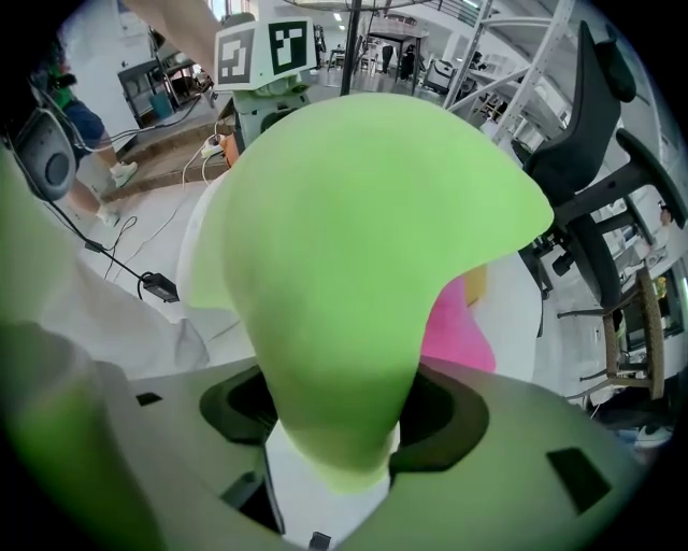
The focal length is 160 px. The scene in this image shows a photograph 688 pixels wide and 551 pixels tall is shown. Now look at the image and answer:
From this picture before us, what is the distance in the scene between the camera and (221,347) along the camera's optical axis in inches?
8.75

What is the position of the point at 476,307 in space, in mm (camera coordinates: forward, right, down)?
(265, 264, 70)

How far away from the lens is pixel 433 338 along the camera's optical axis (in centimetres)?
16.3

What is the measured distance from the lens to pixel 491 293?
27.3cm

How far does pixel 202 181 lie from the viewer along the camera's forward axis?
24.15 inches

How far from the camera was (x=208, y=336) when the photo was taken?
0.757 feet

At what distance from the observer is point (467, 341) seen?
0.565 ft

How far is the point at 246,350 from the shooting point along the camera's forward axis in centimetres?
21.9

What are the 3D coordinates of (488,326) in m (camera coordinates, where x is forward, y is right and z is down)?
(0.234, 0.270, 0.102)

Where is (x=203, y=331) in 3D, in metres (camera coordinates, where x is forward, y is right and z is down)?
(0.234, -0.254, 0.110)

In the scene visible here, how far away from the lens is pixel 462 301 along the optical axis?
0.611 feet

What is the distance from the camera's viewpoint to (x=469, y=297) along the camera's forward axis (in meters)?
0.28
